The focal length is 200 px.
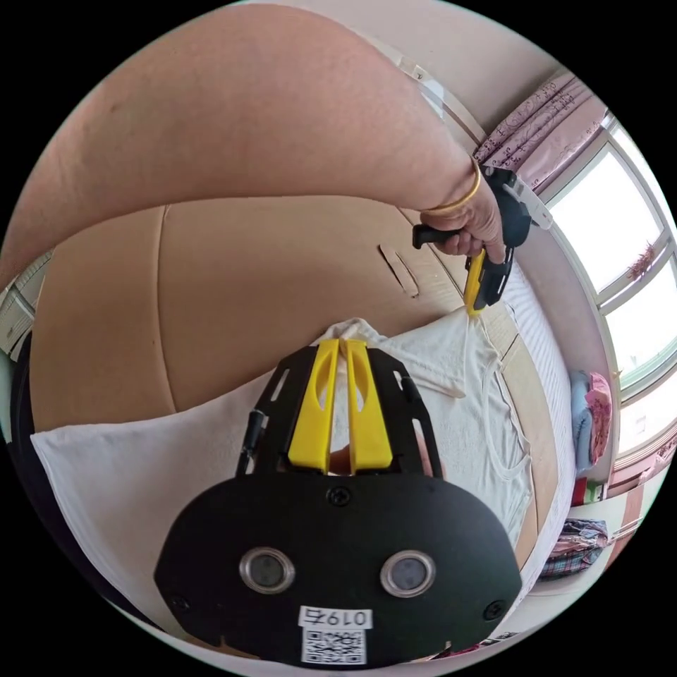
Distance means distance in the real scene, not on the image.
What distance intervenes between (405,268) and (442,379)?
10.35 inches

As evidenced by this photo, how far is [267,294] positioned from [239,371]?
0.12 m

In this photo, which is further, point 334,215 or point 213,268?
point 334,215

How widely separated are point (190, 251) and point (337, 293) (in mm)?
258

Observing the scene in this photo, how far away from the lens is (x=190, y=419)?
179 mm

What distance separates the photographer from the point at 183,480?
0.499 ft

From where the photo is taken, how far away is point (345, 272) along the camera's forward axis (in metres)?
0.35

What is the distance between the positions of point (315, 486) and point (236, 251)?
13.45 inches

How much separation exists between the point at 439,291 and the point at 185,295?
0.53 meters

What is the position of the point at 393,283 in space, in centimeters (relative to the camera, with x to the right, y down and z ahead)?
(12.1, -13.2, 38.6)

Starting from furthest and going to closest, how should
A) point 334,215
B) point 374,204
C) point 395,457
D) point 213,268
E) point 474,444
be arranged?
1. point 374,204
2. point 334,215
3. point 474,444
4. point 213,268
5. point 395,457

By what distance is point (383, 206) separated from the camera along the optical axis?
525mm

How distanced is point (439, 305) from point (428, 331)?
11.3 centimetres

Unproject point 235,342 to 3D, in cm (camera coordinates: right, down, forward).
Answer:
(-12.4, -0.7, 22.9)

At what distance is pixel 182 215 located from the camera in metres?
0.27

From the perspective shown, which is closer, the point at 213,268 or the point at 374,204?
the point at 213,268

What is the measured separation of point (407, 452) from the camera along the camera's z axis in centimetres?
6.1

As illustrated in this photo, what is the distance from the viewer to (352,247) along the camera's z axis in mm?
381

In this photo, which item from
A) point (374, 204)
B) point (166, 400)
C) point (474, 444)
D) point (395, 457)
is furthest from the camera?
point (374, 204)

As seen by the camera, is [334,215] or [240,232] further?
[334,215]

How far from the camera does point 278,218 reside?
340mm

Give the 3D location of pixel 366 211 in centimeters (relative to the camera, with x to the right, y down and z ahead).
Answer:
(8.7, -37.6, 47.0)

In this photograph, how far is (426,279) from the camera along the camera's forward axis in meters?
0.44
